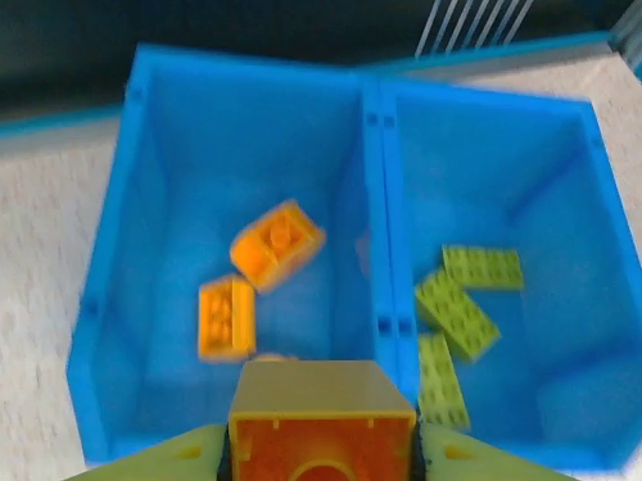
For this image, determine the depth of the green brick at pixel (444, 305). [cm] A rough figure will do. Format: JSON
Answer: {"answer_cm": 36}
Tell me the actual length of the green brick at pixel (444, 305). [cm] A rough figure will do. Format: JSON
Answer: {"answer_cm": 6}
